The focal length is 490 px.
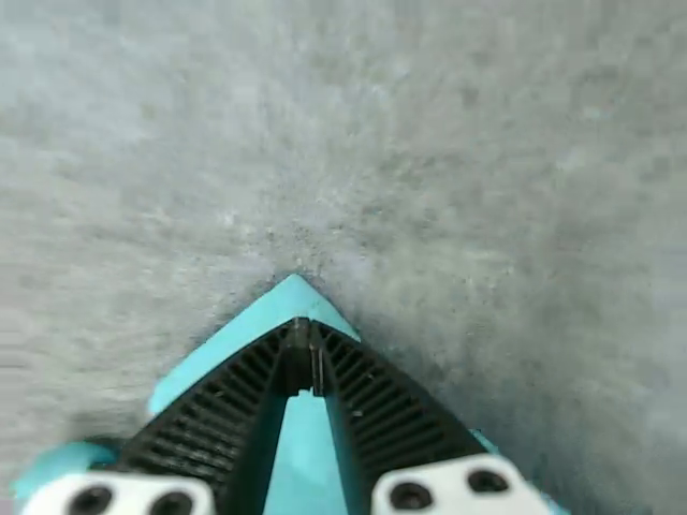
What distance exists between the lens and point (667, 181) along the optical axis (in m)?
0.16

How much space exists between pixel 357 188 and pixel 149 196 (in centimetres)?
6.6

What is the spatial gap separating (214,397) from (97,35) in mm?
111

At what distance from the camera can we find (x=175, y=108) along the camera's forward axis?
0.485ft

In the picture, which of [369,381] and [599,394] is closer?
[369,381]

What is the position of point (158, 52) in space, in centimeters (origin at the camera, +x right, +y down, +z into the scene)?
(-5.1, -5.9, 14.3)

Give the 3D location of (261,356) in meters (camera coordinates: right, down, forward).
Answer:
(-0.017, 0.024, 0.115)

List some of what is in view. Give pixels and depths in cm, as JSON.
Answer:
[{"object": "teal shirt", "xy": [292, 305], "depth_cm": 16.1}]

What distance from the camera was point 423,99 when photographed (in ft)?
0.49

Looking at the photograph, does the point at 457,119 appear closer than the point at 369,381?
No

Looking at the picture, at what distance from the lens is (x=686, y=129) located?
157 millimetres

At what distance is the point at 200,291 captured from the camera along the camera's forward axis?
0.544 ft

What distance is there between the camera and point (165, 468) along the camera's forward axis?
0.261 feet

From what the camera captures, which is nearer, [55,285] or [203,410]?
[203,410]

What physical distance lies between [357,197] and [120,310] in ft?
0.29

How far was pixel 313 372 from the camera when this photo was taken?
0.392ft

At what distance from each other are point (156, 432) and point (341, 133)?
101mm

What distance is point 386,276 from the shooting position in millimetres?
168
